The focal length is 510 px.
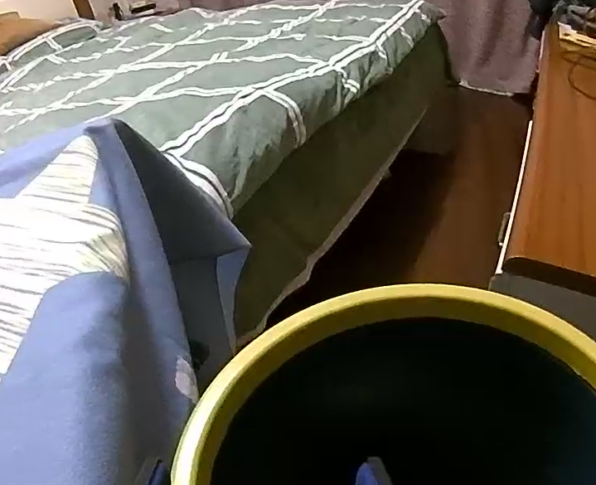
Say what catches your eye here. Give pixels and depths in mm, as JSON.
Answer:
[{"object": "yellow-rimmed bin", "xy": [433, 303], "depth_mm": 278}, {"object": "wooden desk", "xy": [582, 195], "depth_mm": 603}, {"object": "bed", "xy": [142, 95], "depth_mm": 1137}]

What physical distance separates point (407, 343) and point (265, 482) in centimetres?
11.4

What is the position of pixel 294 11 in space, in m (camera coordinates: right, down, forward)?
(0.001, -0.925, 1.877)

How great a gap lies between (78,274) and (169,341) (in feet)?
0.301

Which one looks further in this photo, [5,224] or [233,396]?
[5,224]

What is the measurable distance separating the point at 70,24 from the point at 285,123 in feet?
6.671

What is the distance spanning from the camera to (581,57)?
3.988ft

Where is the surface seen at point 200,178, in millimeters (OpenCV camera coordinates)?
(-140, -95, 731)

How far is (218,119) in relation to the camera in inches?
33.75

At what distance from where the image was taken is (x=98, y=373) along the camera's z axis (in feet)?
0.648

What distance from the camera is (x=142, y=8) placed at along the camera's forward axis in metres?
3.145

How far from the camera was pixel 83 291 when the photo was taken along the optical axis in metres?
0.239

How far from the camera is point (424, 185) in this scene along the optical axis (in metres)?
1.922

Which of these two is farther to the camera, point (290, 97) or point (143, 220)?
point (290, 97)

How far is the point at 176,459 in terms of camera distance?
20.1 centimetres

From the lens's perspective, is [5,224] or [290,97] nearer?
[5,224]

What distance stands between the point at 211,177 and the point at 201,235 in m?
0.289

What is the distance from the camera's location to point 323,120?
41.32 inches
